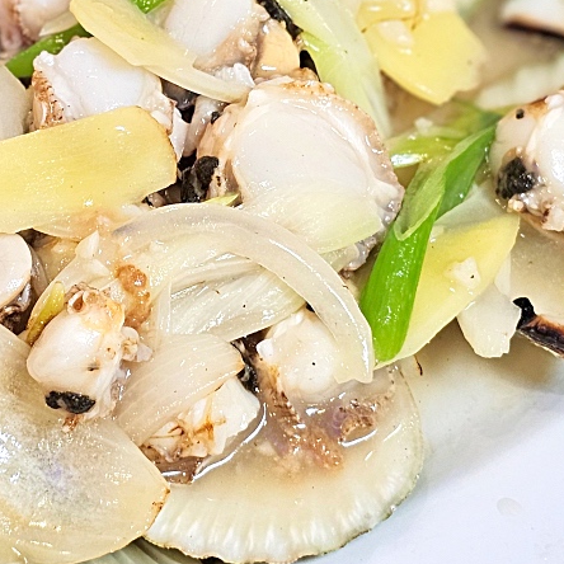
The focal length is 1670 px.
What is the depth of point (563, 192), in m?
0.326
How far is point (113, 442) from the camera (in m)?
0.295
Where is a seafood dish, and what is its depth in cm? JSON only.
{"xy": [211, 156], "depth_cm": 31.6}
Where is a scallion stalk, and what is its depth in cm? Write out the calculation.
Location: (416, 236)
Endpoints: (372, 343), (479, 112)
Apparent size = √((479 - 372)² + (343 - 112)²) = 255 px
Real size ≈ 4.8 cm
Depth = focal length × real size / apparent size = 1670 × 4.8 / 255 = 31.4 cm
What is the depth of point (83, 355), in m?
0.287
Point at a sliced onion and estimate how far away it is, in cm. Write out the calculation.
Location: (275, 261)
Endpoints: (156, 210), (370, 332)
Apparent size = √((370 - 156)² + (332 - 210)²) = 246 px
Real size ≈ 4.5 cm
Depth = focal length × real size / apparent size = 1670 × 4.5 / 246 = 30.5 cm
